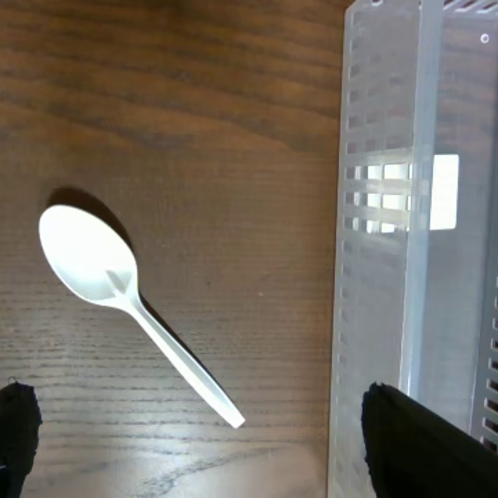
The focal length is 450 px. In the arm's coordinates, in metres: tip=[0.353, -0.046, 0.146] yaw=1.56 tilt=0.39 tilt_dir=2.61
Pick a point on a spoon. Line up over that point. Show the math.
Spoon: at (89, 255)
Going straight down, the gripper lands at: (137, 279)
Error right in the image ≈ -0.025 m
Error up in the image ≈ 0.014 m
Image right, in the arm's axes = (cos(yaw), sin(yaw)) = (cos(1.56), sin(1.56)) = (0.011, 1.000)
Image up, in the arm's axes = (-sin(yaw), cos(yaw)) = (-1.000, 0.011)
Move = error right × image right + error up × image up = -0.025 × (0.011, 1.000) + 0.014 × (-1.000, 0.011) = (-0.014, -0.025) m
Target = tip + move = (0.353, -0.046) + (-0.014, -0.025) = (0.339, -0.071) m
Distance to move = √((-0.014)² + (-0.025)²) = 0.029 m
Lined up before moving (within 0.02 m)? 0.029 ≥ 0.02, so no
